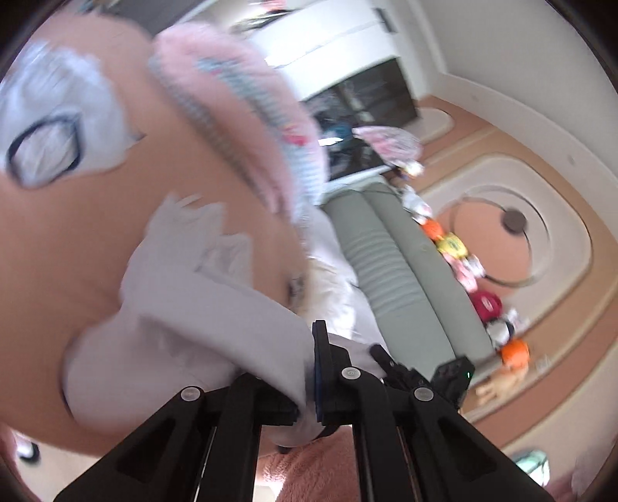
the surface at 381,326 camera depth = 112 centimeters
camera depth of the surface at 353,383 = 7 centimeters
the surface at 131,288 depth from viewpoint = 22 centimeters
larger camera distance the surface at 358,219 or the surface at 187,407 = the surface at 358,219
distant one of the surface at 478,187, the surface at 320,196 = the surface at 478,187
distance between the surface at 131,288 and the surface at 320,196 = 89 centimeters
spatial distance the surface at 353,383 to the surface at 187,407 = 6 centimeters
